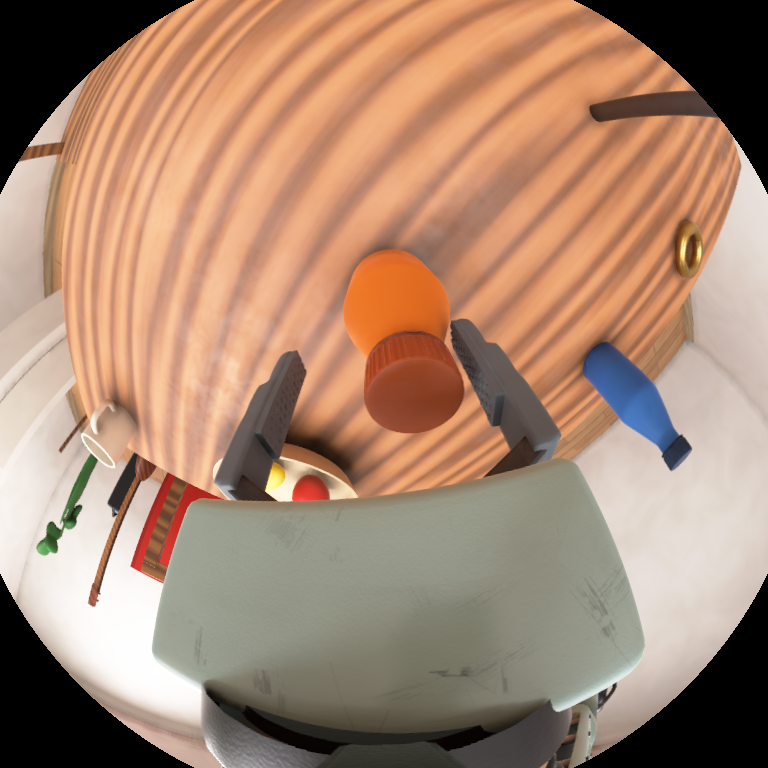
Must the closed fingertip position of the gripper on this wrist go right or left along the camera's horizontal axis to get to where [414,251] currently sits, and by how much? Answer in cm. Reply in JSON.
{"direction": "right", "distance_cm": 2.9}

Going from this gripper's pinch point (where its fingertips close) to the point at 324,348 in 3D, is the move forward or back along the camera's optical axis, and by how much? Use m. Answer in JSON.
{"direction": "forward", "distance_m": 0.100}

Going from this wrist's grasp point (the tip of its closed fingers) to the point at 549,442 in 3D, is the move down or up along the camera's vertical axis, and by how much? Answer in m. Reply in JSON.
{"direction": "down", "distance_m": 0.035}

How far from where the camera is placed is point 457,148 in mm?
130

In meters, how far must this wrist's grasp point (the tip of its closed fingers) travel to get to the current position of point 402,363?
0.056

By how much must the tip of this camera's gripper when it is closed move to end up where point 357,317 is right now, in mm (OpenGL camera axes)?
(-8, 14, 7)

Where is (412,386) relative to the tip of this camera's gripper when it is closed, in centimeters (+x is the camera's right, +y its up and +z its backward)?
(1.4, -2.0, 4.8)

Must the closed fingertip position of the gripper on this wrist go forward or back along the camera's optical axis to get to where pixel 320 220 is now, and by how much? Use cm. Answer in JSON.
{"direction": "forward", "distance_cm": 3.1}

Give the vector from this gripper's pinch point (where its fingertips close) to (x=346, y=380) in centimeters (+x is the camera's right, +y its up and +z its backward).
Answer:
(-3.3, -1.6, -12.3)

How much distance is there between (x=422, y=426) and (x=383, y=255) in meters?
0.118

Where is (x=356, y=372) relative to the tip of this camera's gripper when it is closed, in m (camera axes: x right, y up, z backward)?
(-0.022, -0.008, -0.117)

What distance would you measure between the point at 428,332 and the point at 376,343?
0.022 m

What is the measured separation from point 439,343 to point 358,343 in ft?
0.164

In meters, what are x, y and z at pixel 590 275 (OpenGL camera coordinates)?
(0.210, 0.110, -0.187)

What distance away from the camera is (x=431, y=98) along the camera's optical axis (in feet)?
0.338

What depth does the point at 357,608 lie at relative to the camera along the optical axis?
0.026m

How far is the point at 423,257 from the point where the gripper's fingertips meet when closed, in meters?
0.103

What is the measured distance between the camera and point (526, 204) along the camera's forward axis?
154mm

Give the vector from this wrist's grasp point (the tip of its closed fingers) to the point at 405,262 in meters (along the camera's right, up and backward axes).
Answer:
(0.017, 0.049, 0.000)

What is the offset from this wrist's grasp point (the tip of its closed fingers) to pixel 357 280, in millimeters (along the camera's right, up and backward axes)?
(-10, 39, -3)
